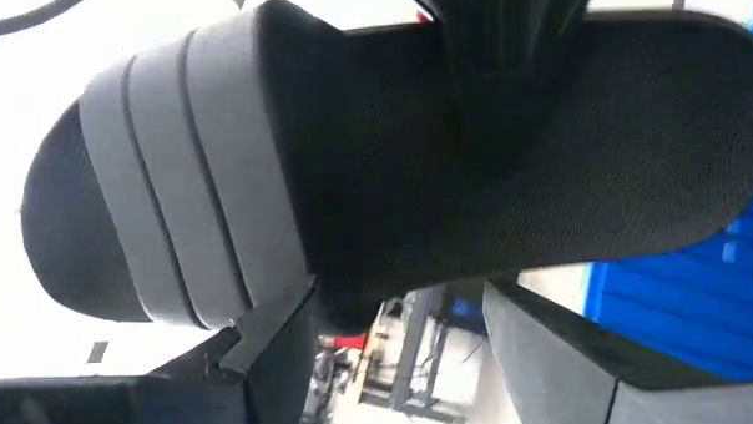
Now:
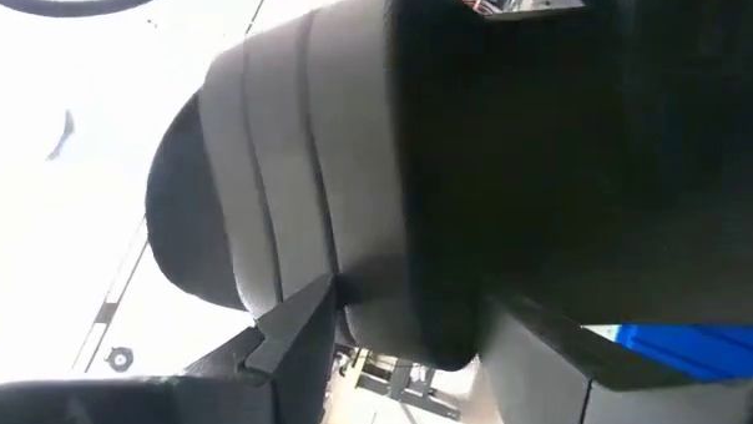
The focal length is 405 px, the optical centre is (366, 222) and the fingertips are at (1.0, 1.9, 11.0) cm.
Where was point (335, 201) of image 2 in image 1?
[236, 225]
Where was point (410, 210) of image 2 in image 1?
[303, 232]
